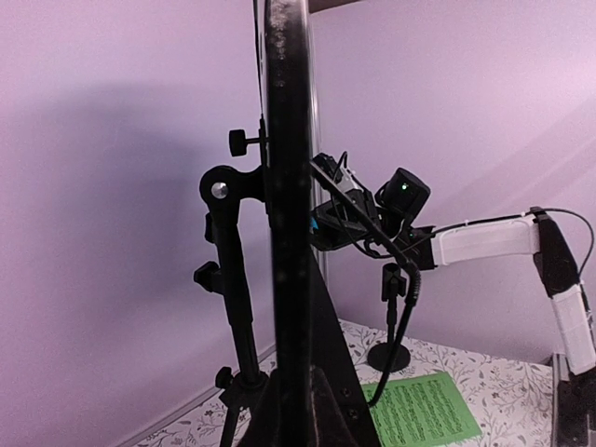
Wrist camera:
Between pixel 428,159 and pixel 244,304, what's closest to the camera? pixel 244,304
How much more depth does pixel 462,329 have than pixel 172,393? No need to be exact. 16 cm
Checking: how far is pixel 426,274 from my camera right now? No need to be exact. 79 cm
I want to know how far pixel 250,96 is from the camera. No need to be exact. 70 cm
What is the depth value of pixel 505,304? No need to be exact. 66 cm
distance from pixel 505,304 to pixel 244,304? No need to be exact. 72 cm
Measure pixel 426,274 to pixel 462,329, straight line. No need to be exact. 19 cm
